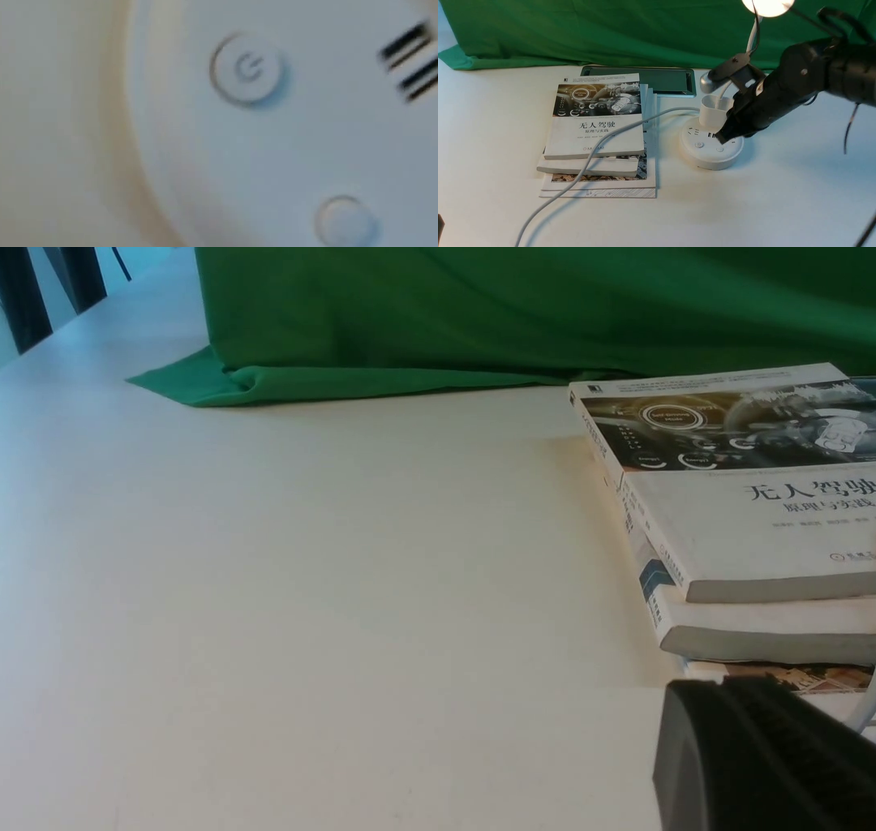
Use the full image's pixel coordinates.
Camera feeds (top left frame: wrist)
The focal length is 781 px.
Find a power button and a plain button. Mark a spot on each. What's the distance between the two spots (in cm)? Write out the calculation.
Power button: at (248, 67), depth ≈ 17.1 cm
Plain button: at (346, 224), depth ≈ 17.8 cm
Offset across the image ≈ 4.2 cm
Depth offset = 17.8 − 17.1 = 0.7 cm
Total distance = √(offset across the image² + depth offset²) = √(4.2² + 0.7²) = 4.3 cm
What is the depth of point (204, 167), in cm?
17.6
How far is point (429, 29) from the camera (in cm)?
17.5
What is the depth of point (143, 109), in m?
0.18
